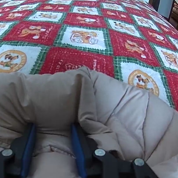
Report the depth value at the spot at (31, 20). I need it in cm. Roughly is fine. around 26 centimeters
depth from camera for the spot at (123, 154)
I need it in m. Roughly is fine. around 0.10 meters
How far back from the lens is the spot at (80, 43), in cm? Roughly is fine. around 22 centimeters
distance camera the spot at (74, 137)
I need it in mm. around 100 millimeters
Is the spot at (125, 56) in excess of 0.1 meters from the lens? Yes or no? yes
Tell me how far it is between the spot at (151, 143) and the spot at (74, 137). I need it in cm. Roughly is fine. around 7 centimeters
